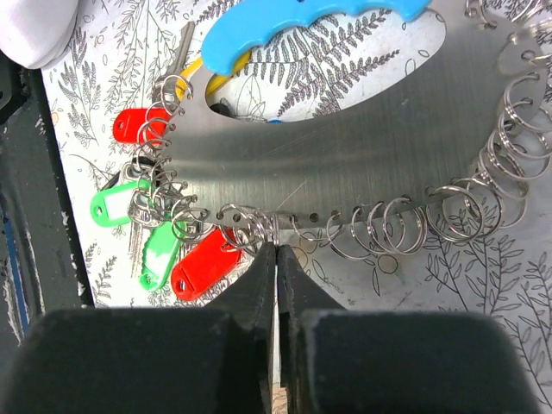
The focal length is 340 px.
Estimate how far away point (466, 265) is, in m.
0.130
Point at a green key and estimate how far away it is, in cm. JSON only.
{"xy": [161, 247], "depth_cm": 18.8}
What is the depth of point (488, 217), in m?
0.128
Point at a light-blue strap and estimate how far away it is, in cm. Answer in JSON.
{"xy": [247, 26], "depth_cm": 16.7}
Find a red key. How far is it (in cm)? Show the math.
Position in the image: (208, 263)
Edge pixels: (188, 253), (216, 282)
Span in pixels = sqrt((216 - 188)**2 + (282 - 253)**2) = 40 px
Real span ~ 2.2 cm
Depth = focal length * real span / span in pixels = 340 * 2.2 / 40 = 18.7 cm
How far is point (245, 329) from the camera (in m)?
0.043
